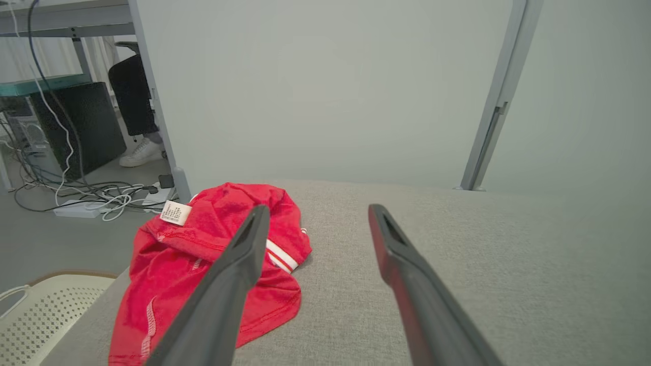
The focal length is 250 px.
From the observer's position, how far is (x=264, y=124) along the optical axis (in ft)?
2.57

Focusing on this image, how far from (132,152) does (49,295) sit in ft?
4.15

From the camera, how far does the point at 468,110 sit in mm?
691

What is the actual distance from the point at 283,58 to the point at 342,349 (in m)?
0.71

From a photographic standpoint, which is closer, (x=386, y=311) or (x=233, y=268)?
(x=233, y=268)

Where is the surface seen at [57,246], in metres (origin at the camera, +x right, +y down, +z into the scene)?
(-1.061, 0.207, 0.933)

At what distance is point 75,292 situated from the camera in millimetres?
604

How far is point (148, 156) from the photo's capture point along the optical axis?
163.1 centimetres

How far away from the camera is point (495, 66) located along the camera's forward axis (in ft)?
2.08

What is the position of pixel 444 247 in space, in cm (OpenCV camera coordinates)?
(15.8, 7.0, 33.0)

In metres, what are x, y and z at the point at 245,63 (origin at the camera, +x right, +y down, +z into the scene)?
(-0.227, -0.374, 0.703)

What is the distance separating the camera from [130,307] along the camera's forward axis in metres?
0.24

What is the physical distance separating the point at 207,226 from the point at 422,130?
25.52 inches

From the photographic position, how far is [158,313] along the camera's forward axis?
0.777 ft

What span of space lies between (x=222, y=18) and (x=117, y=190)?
3.563 feet

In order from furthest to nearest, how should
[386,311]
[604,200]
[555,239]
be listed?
1. [604,200]
2. [555,239]
3. [386,311]

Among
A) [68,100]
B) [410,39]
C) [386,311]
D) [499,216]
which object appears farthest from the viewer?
[68,100]

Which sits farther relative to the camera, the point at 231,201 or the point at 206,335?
the point at 231,201

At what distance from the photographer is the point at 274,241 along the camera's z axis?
301 millimetres

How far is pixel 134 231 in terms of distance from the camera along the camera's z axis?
1.02 m

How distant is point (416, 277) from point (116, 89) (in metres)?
1.76

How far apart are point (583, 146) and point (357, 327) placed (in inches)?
35.34

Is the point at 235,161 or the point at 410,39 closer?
the point at 410,39
